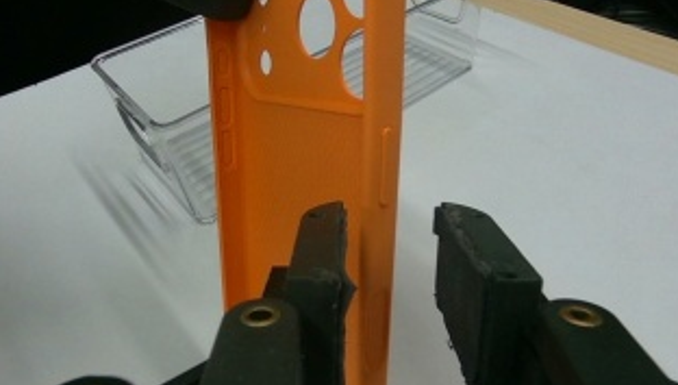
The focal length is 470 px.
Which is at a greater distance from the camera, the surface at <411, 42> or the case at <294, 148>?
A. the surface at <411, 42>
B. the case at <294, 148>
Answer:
A. the surface at <411, 42>
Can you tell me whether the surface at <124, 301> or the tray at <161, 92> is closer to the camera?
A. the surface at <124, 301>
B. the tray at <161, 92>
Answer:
A. the surface at <124, 301>
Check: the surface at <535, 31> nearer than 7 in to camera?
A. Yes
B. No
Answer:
B. No
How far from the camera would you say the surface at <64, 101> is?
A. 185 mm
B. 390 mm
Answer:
B. 390 mm
